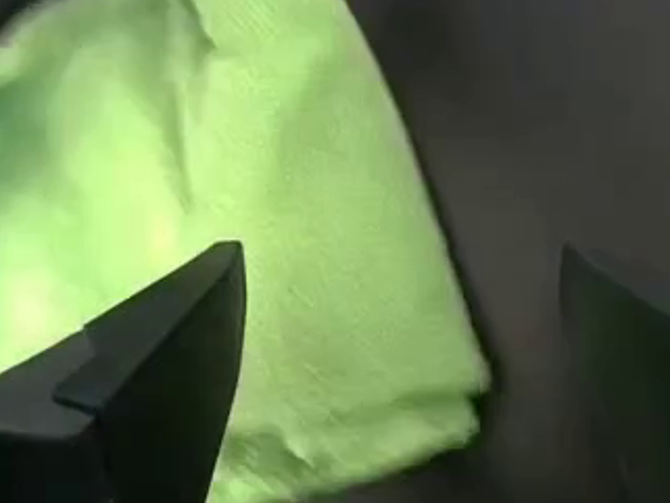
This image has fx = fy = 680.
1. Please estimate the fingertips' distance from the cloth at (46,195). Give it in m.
about 0.125 metres
